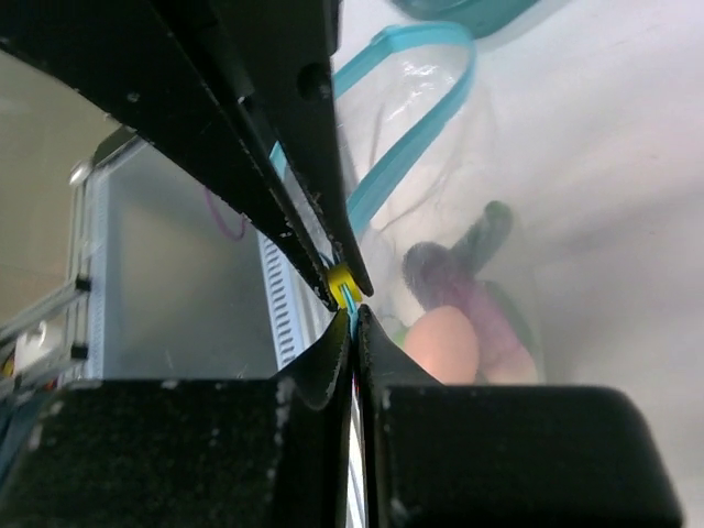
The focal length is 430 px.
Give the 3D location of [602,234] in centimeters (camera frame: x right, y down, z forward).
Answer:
(23.1, -1.4, 37.0)

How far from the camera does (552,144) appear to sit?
0.415m

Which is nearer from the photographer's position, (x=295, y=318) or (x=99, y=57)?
(x=99, y=57)

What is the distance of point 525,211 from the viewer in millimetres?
411

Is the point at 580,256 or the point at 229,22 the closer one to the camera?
the point at 229,22

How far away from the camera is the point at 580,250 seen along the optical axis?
375 millimetres

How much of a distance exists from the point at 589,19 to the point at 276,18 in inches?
19.39

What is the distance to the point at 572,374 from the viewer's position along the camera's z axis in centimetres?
34.9

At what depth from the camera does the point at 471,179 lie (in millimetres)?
450

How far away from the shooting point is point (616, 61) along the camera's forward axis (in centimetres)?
40.7

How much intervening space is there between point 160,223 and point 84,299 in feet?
0.677

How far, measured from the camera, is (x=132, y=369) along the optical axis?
0.639m

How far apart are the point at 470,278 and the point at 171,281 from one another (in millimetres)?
458

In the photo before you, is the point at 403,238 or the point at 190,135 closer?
the point at 190,135

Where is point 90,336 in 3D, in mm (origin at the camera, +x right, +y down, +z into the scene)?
(-429, 146, 716)

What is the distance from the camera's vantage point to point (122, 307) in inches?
27.44

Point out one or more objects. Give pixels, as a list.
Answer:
- blue zipper (411,133)

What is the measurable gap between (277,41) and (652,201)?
39.7 cm
